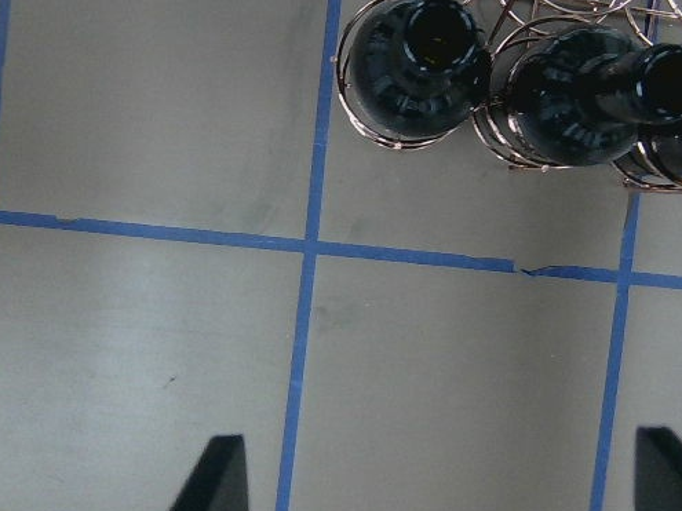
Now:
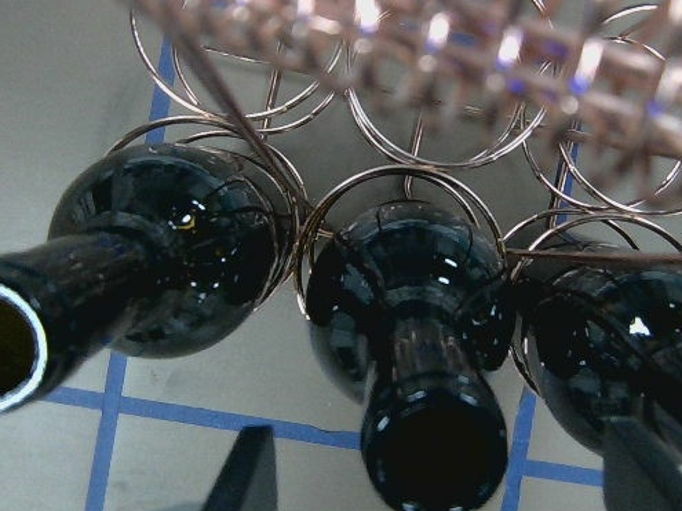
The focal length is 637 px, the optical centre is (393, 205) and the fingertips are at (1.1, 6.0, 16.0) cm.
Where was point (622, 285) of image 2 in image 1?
out of view
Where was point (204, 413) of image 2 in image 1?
[382, 250]
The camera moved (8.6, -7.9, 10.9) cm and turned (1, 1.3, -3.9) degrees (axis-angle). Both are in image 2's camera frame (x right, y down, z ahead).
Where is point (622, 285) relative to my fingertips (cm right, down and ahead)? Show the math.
Same point in image 1: out of view, so can't triangulate
Depth by eye ≈ 21.5 cm
Right of the camera = (x - centre x) · depth / focal length = (622 - 393) · 21.5 / 637 = 7.7 cm
Down from the camera = (y - centre y) · depth / focal length = (285 - 205) · 21.5 / 637 = 2.7 cm
From the fingertips = (right, down, depth) - fingertips = (7.7, 2.7, 21.5) - (1.1, 6.0, 16.0) = (6.6, -3.3, 5.5) cm
If I closed now, would that point be between the fingertips? no
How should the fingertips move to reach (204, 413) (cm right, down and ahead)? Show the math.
Same point in image 1: (382, 250)
Lens distortion: small
With the camera's turn undone = (382, 250) rotated by (-1, -1.3, 3.9) degrees = (364, 260)
Shift in x = 364 - 204 = 160 px
Pixels from centre = 364 - 393 = -29 px
Depth = (focal length · move right - pixels from centre · move ahead) / shift = (637 · 8.6 - (-29) · 10.9) / 160 = (5478.2 - (-316.1)) / 160 = 5794.3 / 160 = 36.2 cm
Right of the camera = (x - centre x) · depth / focal length = (204 - 393) · 36.2 / 637 = -10.7 cm
Down from the camera = (y - centre y) · depth / focal length = (413 - 205) · 36.2 / 637 = 11.8 cm
From the fingertips = (right, down, depth) - fingertips = (-10.7, 11.8, 36.2) - (1.1, 6.0, 16.0) = (-11.8, 5.8, 20.2) cm
If I closed now, would that point be between the fingertips? no
